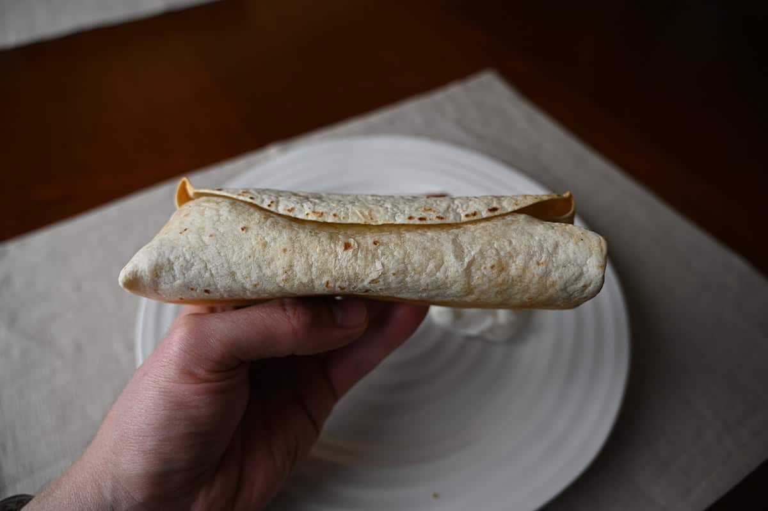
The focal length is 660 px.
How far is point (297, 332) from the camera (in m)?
0.251
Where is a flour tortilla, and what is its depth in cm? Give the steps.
Position in the image: (369, 248)
Edges: (143, 248), (603, 252)
Span in pixels = sqrt((603 - 143)^2 + (252 - 248)^2) = 460 px
True span: about 16.0 cm
Depth = focal length * true span / span in pixels = 660 * 16.0 / 460 = 23.0 cm
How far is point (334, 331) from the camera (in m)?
0.267
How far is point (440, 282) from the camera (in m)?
0.228
